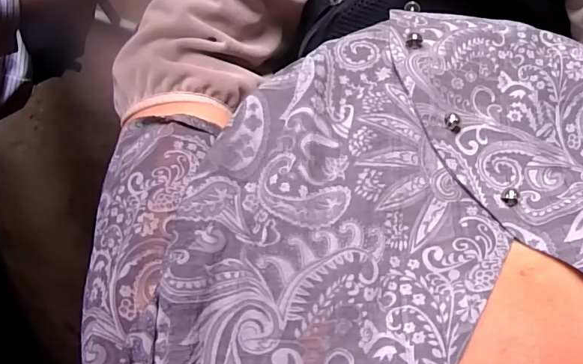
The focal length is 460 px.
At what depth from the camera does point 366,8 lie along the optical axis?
0.311 m

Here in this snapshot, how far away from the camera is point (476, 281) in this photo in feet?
0.574

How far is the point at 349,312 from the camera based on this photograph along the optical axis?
0.174 meters

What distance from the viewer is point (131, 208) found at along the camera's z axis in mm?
222

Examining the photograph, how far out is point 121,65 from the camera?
0.981 ft

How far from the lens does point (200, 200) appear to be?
0.201m

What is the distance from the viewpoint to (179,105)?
0.275 m

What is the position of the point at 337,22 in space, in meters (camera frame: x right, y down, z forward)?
(0.032, -0.116, 0.322)

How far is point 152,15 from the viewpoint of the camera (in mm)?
307

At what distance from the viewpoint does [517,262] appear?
18.2 centimetres

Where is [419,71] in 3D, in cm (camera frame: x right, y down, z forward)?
(6.5, -5.7, 22.6)

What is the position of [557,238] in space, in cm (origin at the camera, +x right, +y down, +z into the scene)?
(11.3, 3.0, 17.9)
